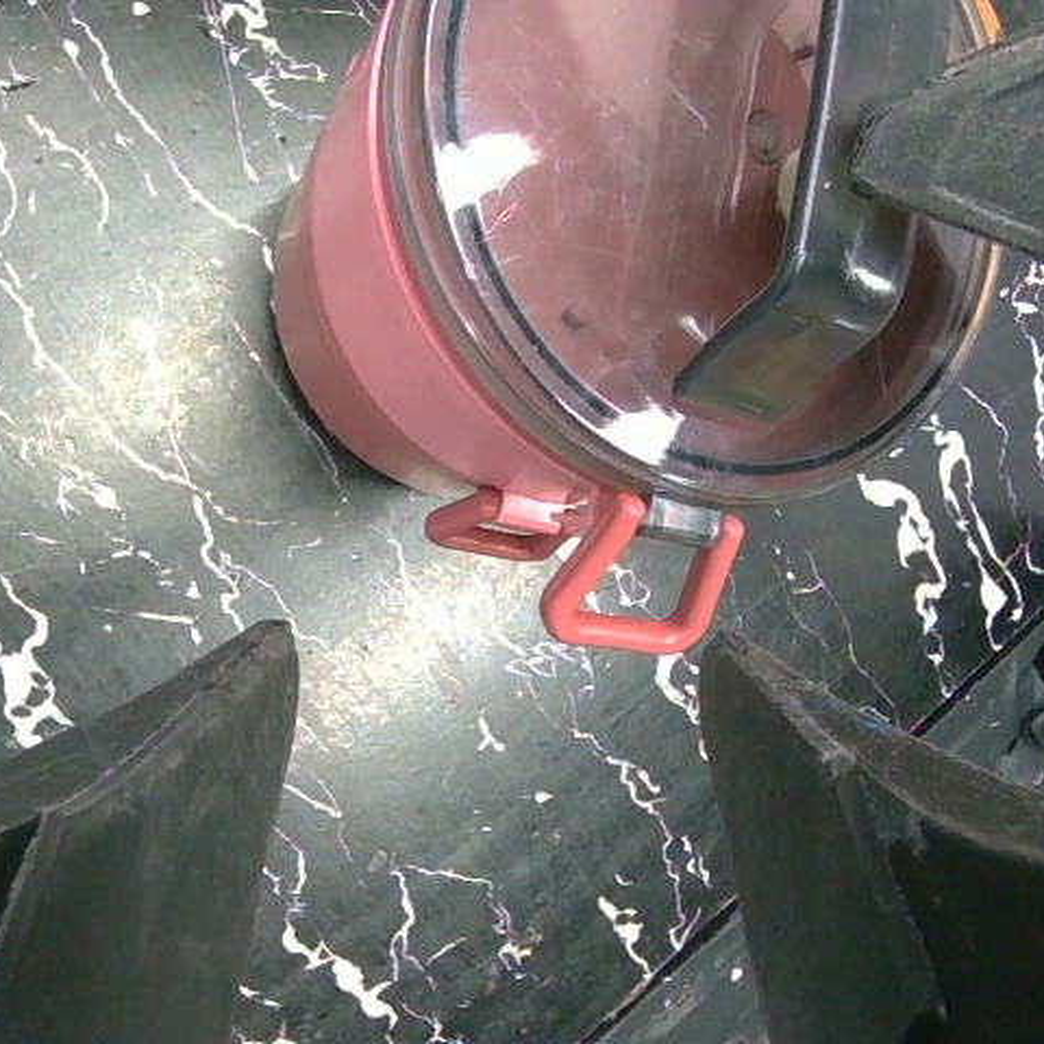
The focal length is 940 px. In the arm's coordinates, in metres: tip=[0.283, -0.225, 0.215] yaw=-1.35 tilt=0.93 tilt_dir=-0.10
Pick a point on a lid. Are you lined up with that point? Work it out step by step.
Lid: at (592, 120)
Spot straight below the gripper: (281, 576)
Error right in the picture ≈ 0.027 m
Error up in the picture ≈ 0.093 m
Picture right, in the arm's axes = (cos(yaw), sin(yaw)) = (cos(-1.35), sin(-1.35)) = (0.219, -0.976)
Picture up, in the arm's axes = (-sin(yaw), cos(yaw)) = (0.976, 0.219)
Move = error right × picture right + error up × picture up = 0.027 × (0.219, -0.976) + 0.093 × (0.976, 0.219) = (0.097, -0.006) m
New position = tip + move = (0.283, -0.225) + (0.097, -0.006) = (0.380, -0.231) m
Distance to move = √(0.097² + (-0.006)²) = 0.097 m
Lined up (within 0.02 m)? 0.097 ≥ 0.02, so no
